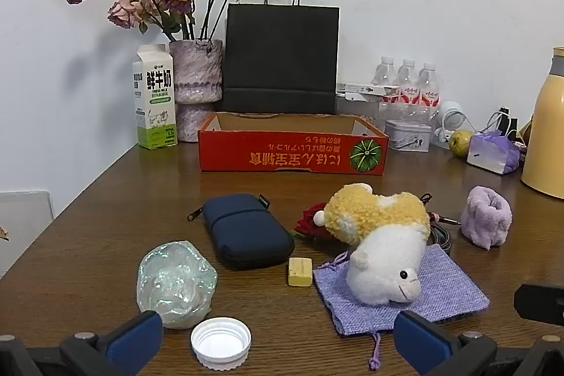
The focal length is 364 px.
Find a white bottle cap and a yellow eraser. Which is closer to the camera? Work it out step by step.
White bottle cap: at (221, 343), depth ≈ 23.5 cm
Yellow eraser: at (300, 272), depth ≈ 32.3 cm
Compare the depths: 23.5 < 32.3
Closer: white bottle cap
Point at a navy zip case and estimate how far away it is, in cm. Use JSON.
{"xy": [246, 229], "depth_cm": 36.5}
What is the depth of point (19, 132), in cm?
86.1
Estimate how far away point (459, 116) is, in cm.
86.9
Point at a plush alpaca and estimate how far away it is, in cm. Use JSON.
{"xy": [377, 250], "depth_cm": 28.2}
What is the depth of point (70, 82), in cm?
82.4
